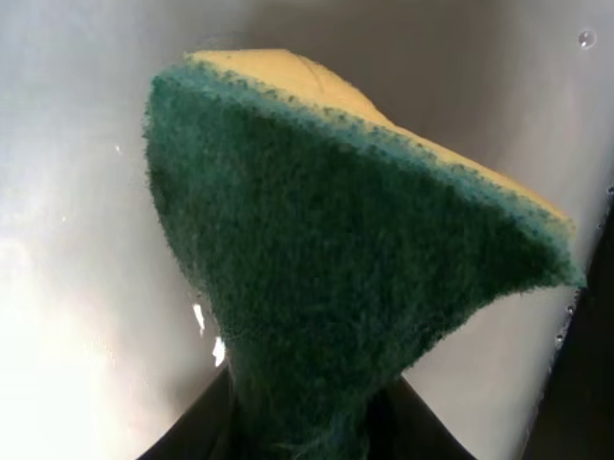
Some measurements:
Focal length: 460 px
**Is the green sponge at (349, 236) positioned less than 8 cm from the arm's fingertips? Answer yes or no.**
yes

